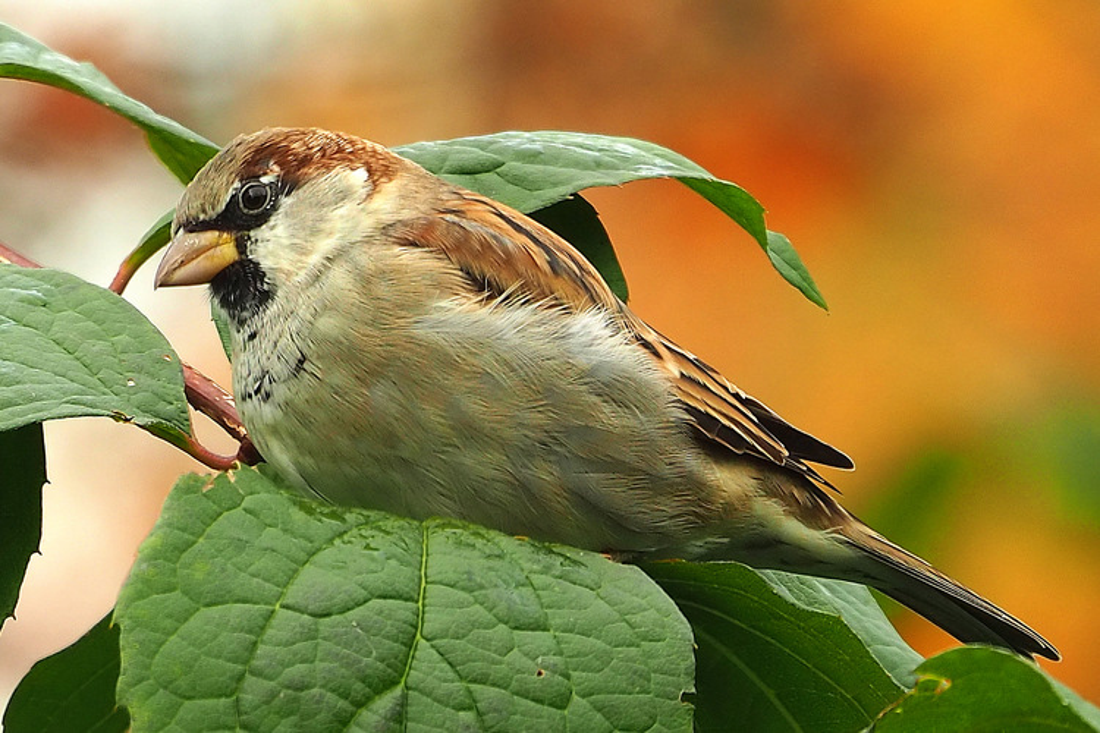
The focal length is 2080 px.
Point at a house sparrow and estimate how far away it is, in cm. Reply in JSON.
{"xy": [500, 378], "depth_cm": 27.5}
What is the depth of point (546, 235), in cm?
30.0
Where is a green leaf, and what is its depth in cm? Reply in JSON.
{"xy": [593, 166], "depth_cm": 28.3}
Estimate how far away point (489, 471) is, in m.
0.269
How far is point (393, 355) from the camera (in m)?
0.275
